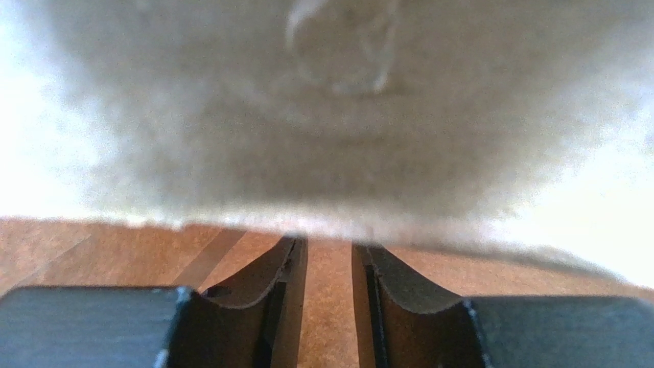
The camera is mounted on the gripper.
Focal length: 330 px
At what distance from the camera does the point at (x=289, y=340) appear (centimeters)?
Approximately 8.2 cm

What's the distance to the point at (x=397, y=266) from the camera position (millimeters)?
Approximately 92 mm

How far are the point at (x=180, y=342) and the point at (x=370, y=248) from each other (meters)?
Approximately 0.081 m

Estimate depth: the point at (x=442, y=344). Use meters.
Approximately 0.038 m

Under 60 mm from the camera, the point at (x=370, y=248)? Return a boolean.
False

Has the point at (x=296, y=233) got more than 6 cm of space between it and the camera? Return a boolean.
True

